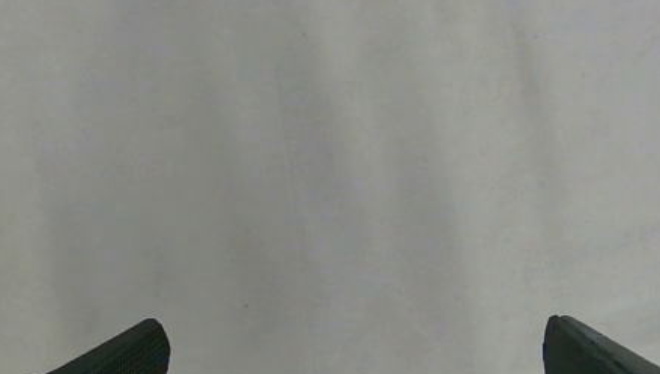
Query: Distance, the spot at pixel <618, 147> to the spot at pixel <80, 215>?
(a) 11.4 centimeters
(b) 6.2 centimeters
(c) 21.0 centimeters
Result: c
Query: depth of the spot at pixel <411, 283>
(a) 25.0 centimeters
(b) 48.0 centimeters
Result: a
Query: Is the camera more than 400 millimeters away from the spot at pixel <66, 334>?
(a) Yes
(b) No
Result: b
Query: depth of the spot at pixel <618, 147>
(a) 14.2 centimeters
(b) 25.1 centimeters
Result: b
